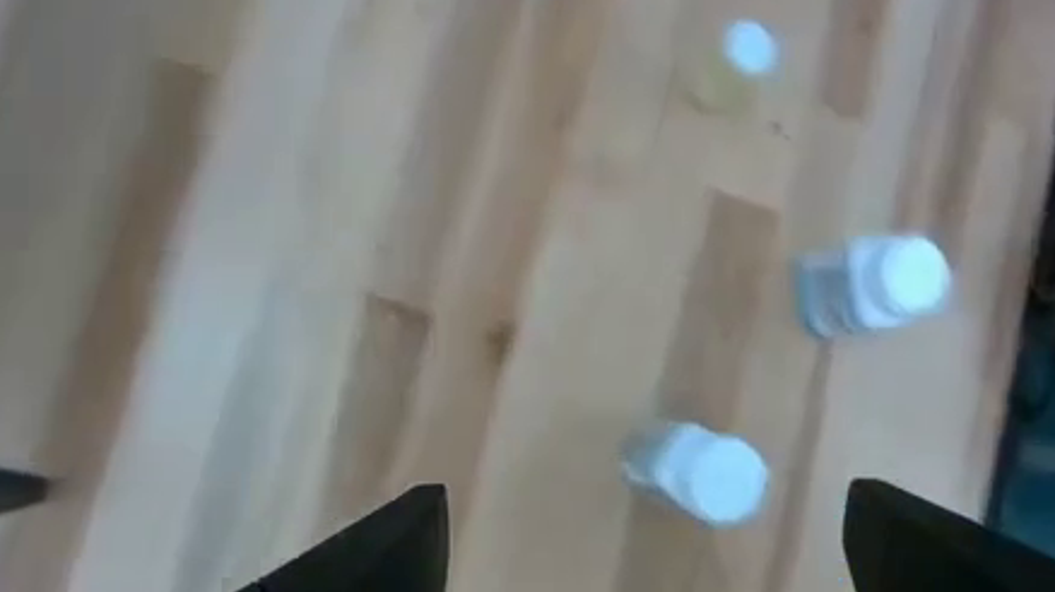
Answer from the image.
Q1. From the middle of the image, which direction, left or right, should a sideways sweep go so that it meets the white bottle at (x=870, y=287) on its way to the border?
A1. right

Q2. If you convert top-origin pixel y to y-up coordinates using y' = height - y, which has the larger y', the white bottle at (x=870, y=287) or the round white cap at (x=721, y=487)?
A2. the white bottle

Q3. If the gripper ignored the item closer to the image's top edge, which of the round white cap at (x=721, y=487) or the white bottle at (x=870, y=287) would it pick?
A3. the round white cap

